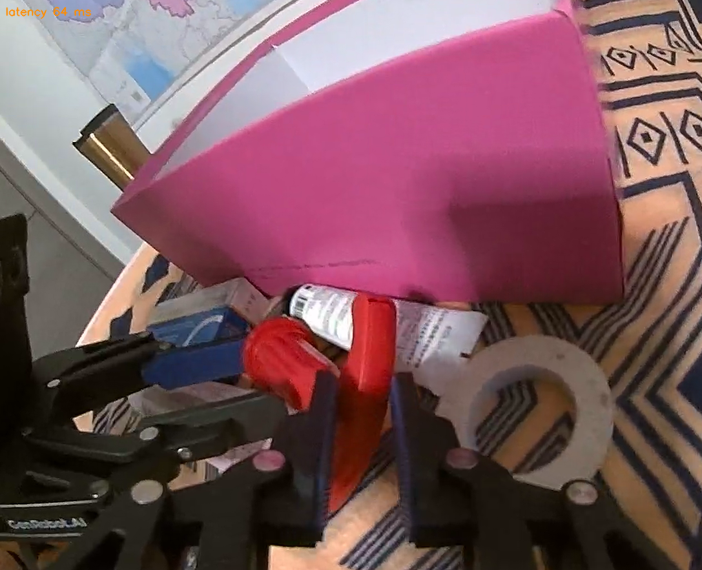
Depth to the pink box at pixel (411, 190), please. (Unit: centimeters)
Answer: 11.7 centimeters.
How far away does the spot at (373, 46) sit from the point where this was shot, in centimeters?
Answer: 31.2 centimeters.
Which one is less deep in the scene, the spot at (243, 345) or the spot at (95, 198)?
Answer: The spot at (243, 345).
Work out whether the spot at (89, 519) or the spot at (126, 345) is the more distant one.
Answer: The spot at (126, 345).
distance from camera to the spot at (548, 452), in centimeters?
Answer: 10.5 centimeters.
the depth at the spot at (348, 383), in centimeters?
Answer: 11.9 centimeters.
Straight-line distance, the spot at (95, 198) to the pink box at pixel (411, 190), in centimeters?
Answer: 134.3 centimeters.
